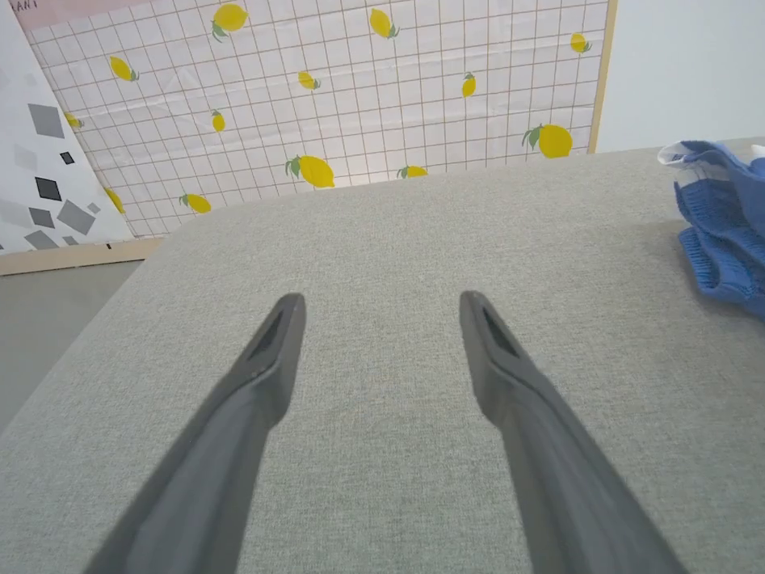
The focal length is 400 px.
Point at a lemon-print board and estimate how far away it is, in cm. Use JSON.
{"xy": [240, 102], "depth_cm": 92.3}
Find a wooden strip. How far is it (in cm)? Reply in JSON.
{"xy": [610, 23], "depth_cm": 79.8}
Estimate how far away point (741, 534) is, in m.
0.16
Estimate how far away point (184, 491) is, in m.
0.06
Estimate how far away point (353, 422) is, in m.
0.23
